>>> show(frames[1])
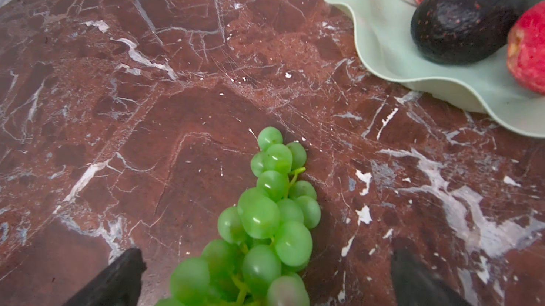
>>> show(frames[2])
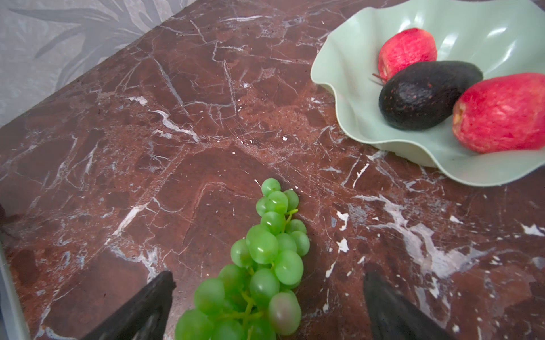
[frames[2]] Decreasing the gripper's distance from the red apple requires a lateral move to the right.
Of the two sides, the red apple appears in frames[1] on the right.
